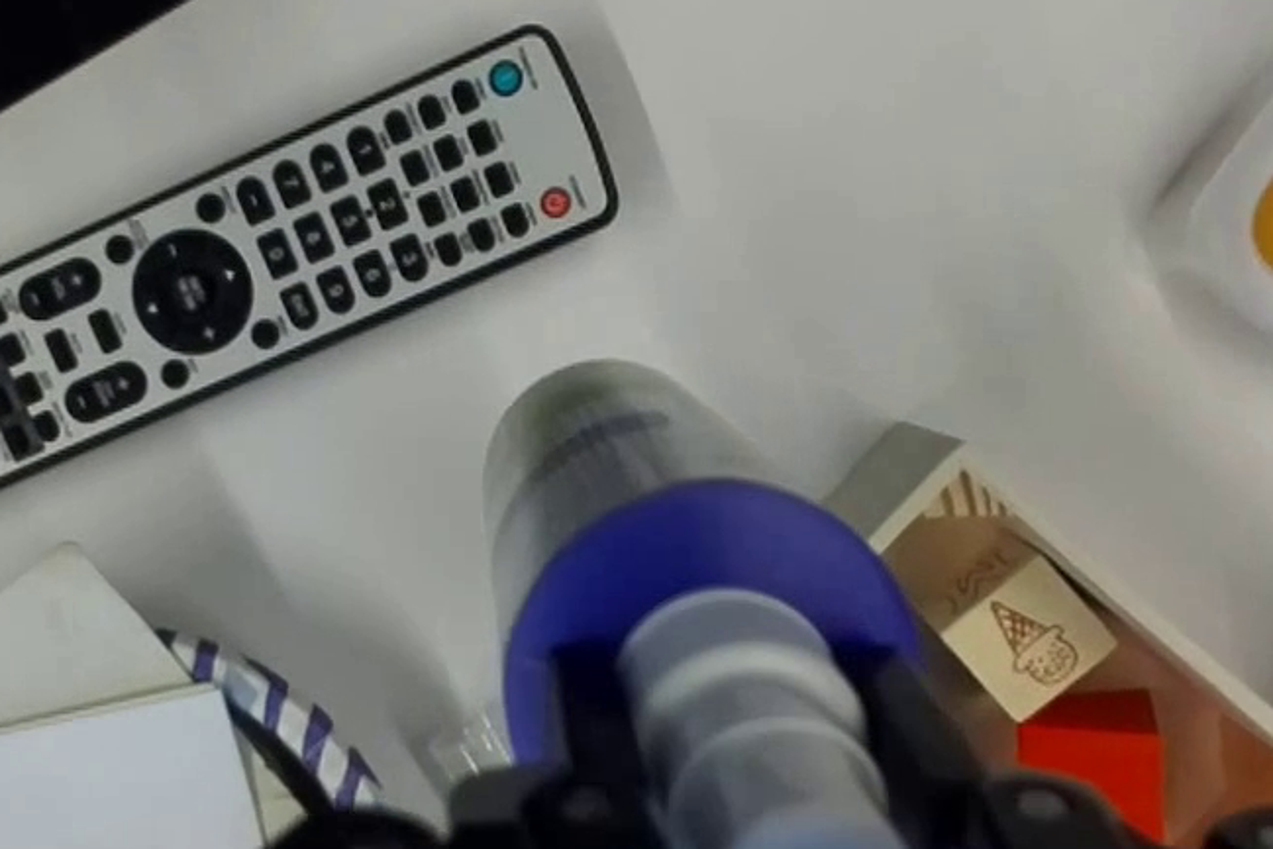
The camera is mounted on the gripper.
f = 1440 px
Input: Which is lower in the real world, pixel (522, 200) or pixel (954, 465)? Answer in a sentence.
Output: Pixel (522, 200) is lower.
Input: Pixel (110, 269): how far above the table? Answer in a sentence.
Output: It's 1.8 centimetres up.
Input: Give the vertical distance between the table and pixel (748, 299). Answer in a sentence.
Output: Its height is 0.0 centimetres.
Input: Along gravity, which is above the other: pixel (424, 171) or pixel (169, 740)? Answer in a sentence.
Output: It's pixel (169, 740).
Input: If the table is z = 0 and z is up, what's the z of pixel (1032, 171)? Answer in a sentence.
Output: Its height is 0.0 centimetres.
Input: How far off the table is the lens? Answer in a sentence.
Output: It's 37.8 centimetres up.
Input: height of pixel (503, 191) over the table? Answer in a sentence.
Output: Its height is 1.8 centimetres.
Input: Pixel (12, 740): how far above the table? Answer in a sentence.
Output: It's 3.8 centimetres up.
